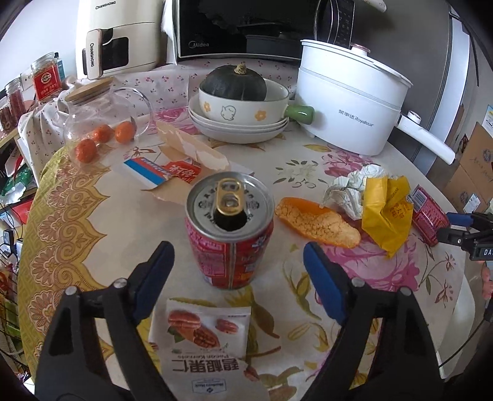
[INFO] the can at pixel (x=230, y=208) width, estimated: 1.7 inches
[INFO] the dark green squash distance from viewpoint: 9.2 inches
